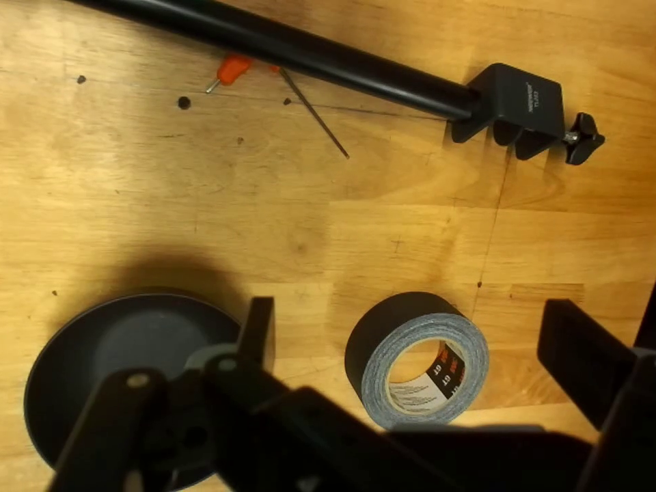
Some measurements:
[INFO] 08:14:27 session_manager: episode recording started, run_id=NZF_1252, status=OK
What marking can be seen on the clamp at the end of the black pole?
The clamp bears small, light-coloured lettering.
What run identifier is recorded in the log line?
The run identifier recorded in the log line is NZF_1252.
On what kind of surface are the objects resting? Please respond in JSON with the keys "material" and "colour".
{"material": "wood", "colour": "light yellowish brown"}
Which of the bowl at pixel <83, 368> or the point at <425, 346> is the shorter distance from the camera?
The bowl at pixel <83, 368>.
Check whether the distance from the camera to the point at <611, 21> is below 600 millimetres. True or false?
True.
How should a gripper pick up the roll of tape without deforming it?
It should grip the thickness of the ring gently, with one finger inside the hole and the other against the outer edge.
